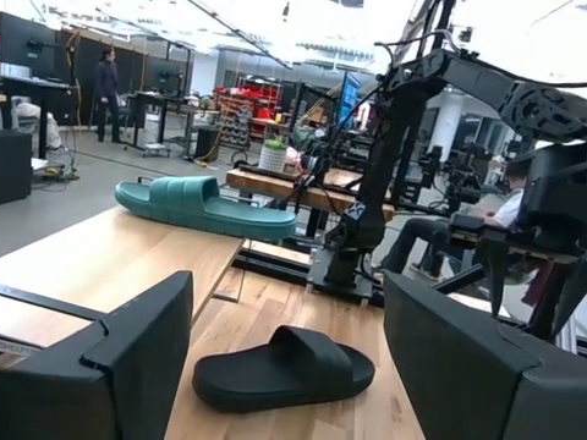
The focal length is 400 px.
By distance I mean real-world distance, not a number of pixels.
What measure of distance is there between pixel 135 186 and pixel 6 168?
123.11 inches

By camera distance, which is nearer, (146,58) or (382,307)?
(382,307)

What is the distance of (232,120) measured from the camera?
194.23 inches

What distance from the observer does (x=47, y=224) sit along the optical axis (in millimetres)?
2715

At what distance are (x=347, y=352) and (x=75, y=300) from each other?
0.370 m

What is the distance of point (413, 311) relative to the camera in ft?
0.297

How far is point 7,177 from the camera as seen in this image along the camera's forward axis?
2941mm

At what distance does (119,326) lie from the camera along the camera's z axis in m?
0.069

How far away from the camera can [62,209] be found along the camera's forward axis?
3.032 meters

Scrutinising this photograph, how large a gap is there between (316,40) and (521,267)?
4.772 m

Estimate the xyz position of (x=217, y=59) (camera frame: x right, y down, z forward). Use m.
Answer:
(-0.971, -2.036, 4.953)

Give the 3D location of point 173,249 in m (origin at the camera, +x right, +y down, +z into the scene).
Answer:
(-0.145, 0.036, 0.467)

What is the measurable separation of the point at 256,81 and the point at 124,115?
1797 mm

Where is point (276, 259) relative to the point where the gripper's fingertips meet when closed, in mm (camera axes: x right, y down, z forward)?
(-38, 68, 767)

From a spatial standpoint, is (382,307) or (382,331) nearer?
(382,331)

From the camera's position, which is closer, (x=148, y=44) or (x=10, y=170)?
(x=10, y=170)

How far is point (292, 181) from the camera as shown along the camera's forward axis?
6.670 ft

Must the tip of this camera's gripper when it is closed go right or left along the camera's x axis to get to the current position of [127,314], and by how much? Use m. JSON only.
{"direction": "left", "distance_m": 0.033}

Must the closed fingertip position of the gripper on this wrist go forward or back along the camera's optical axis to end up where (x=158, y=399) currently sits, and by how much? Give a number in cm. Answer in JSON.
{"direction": "back", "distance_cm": 3.3}

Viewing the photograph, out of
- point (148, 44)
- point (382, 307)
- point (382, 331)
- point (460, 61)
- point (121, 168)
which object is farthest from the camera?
point (148, 44)

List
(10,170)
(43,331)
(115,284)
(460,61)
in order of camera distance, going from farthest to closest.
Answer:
(10,170), (460,61), (115,284), (43,331)

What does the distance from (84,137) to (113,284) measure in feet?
18.220

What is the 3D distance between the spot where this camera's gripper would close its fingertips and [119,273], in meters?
0.321

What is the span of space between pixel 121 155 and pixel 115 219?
15.518ft

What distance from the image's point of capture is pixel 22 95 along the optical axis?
3.429 m

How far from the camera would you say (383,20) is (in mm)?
4516

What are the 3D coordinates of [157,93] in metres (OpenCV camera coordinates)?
(-1.723, -1.599, 4.872)
